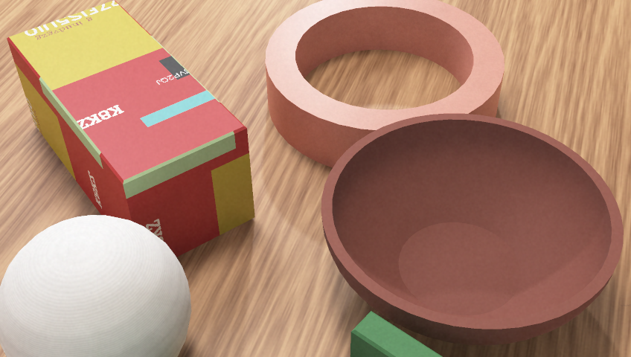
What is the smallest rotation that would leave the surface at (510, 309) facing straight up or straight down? 31°.
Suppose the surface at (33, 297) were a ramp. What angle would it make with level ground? 37°.
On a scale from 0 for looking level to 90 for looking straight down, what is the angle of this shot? 44°.
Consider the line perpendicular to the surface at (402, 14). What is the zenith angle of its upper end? 90°.
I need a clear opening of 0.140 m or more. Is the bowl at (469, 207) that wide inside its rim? No.
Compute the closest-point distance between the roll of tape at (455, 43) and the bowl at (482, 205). 0.005 m.
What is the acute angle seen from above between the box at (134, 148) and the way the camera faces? 35°.
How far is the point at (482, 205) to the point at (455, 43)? 0.093 m.
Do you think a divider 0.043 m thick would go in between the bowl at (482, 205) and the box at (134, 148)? No.
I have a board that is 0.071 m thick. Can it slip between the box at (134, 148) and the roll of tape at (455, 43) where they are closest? No.
